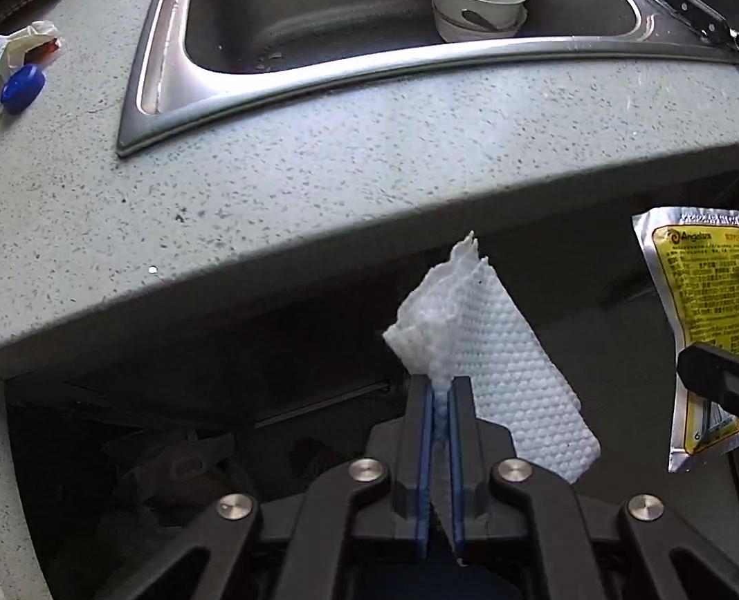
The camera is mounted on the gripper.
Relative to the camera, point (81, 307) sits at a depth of 17.5 cm.
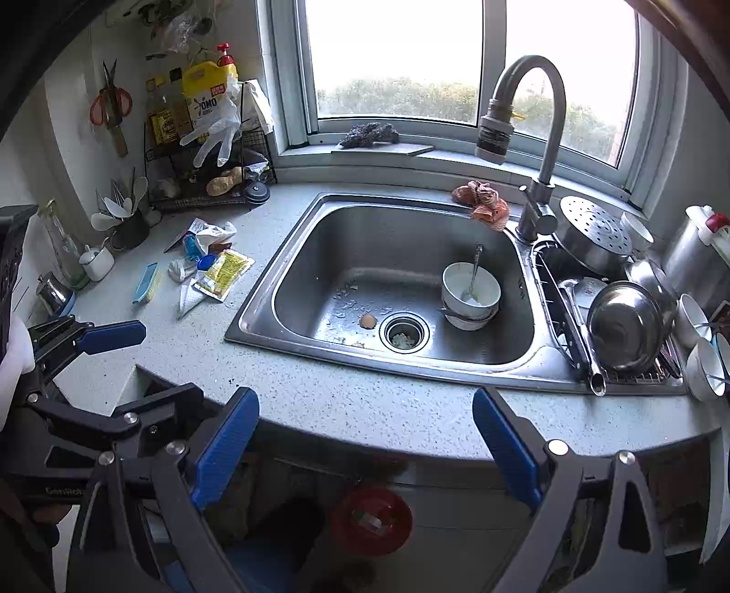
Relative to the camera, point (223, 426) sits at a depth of 8.1 cm.
